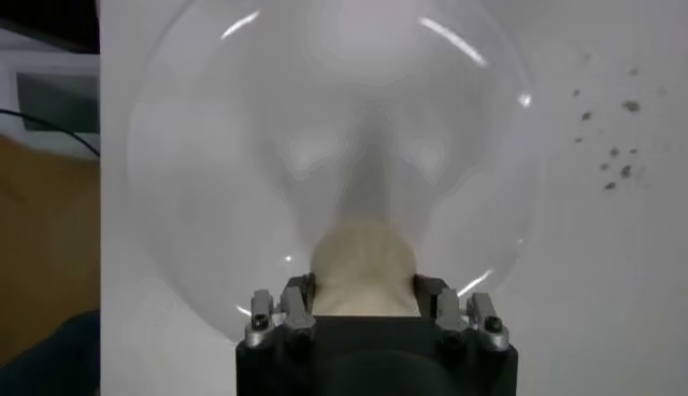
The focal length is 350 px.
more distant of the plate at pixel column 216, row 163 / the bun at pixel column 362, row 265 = plate
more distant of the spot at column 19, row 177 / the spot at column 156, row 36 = spot at column 19, row 177
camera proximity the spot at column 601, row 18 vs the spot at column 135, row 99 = spot at column 135, row 99
